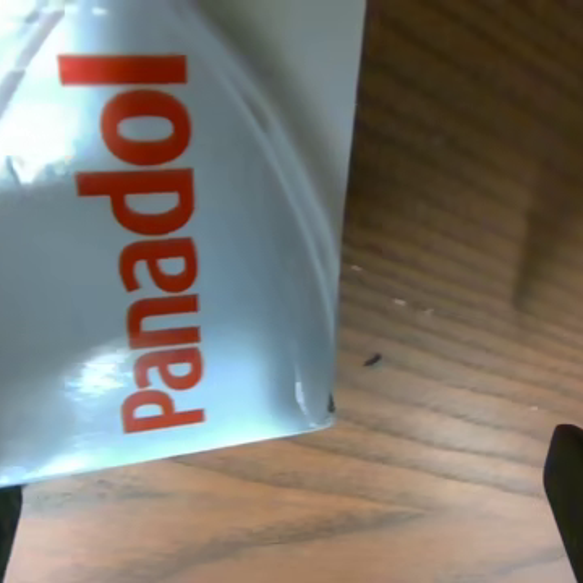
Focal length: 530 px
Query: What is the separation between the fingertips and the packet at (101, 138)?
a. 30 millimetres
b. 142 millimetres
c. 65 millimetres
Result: c
